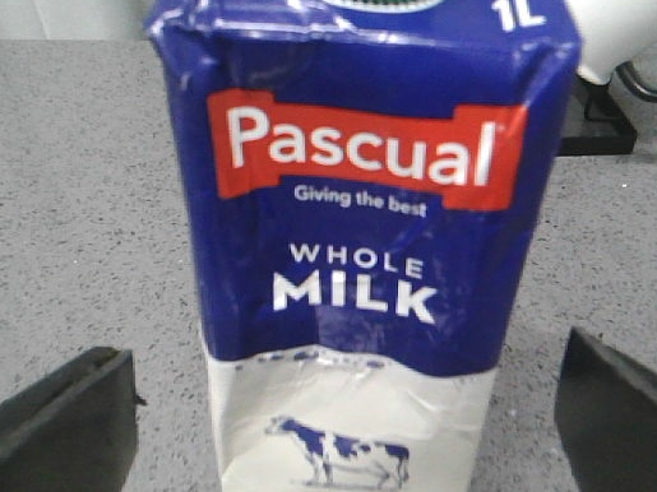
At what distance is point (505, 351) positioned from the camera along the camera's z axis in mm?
289

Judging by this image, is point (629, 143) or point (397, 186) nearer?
point (397, 186)

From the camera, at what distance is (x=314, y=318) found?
0.14 metres

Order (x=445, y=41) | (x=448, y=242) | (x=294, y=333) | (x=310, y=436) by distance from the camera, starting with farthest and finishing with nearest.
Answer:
(x=310, y=436) > (x=294, y=333) > (x=448, y=242) > (x=445, y=41)

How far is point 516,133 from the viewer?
10.6cm

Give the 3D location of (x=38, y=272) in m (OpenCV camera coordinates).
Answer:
(-0.152, 0.014, 0.336)

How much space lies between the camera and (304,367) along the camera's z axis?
150mm

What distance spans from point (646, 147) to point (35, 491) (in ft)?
1.40

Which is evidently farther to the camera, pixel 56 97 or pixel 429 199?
pixel 56 97

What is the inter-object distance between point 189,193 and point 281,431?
0.08 metres

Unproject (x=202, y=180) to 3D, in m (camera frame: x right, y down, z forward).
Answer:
(-0.023, -0.012, 0.116)

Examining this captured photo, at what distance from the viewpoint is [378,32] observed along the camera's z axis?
0.10 metres

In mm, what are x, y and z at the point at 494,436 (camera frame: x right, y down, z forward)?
(68, 78, 257)

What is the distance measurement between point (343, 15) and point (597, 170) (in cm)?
33.7

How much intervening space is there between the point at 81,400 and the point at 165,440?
0.622 ft

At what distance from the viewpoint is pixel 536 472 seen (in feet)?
0.80

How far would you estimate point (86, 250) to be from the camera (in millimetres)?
348

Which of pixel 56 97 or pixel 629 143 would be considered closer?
pixel 629 143

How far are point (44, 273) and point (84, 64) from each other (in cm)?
24.4

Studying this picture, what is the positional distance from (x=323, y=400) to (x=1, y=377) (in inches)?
7.66

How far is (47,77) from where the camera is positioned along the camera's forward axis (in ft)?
1.64

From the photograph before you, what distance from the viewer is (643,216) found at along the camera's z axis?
35.7 centimetres

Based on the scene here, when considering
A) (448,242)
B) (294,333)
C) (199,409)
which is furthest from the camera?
(199,409)
